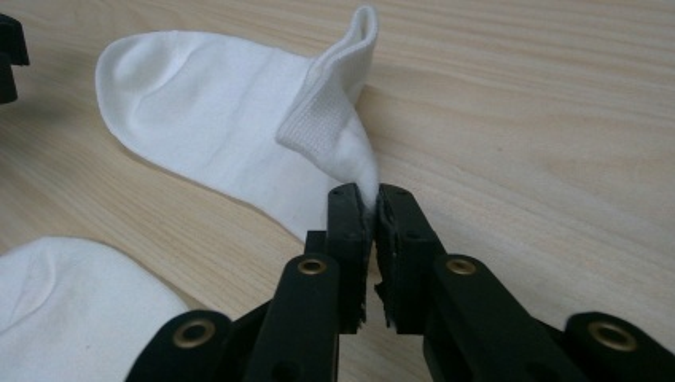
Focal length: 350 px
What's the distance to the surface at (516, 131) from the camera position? ~134 mm
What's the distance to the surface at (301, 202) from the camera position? ~138 mm
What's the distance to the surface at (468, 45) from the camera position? ~157 mm
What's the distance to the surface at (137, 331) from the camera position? ~131 mm
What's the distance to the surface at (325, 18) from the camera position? ~186 mm
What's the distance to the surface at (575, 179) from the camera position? ~121 mm
